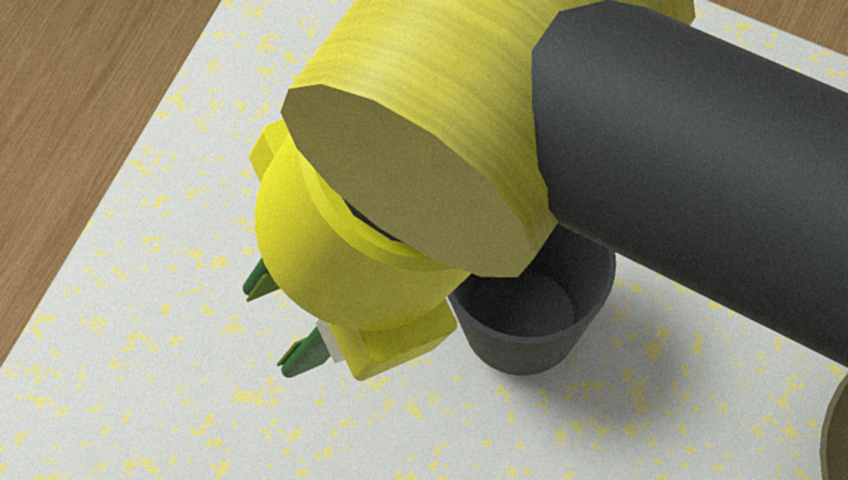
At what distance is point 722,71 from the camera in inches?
19.33

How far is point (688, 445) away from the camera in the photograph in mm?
989

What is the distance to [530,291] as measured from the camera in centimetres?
101.8

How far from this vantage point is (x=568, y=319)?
3.320 feet

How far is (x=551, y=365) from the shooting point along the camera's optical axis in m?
1.00

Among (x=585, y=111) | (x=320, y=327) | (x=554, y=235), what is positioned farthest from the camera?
(x=554, y=235)

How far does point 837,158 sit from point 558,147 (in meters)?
0.07

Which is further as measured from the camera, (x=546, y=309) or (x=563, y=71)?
(x=546, y=309)

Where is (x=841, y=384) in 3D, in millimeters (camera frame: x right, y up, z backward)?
(200, -69, -969)

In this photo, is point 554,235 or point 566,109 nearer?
point 566,109

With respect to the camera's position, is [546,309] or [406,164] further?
[546,309]

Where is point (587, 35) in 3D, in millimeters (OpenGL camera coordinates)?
(41, 51, -504)

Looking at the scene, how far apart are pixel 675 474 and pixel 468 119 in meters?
0.52

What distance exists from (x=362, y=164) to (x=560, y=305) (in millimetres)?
491

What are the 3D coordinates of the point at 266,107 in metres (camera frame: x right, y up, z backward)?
(-0.083, 0.070, -1.067)

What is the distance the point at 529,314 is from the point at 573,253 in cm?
4.4

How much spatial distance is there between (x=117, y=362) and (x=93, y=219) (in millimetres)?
81

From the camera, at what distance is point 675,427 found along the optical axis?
0.99 metres

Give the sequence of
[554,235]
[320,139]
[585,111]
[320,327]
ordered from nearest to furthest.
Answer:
[585,111], [320,139], [320,327], [554,235]

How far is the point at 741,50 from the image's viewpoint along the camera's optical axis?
506mm

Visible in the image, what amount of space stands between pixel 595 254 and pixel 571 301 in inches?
2.08

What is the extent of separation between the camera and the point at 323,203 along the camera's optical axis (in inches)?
23.44

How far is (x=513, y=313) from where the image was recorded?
3.325 feet
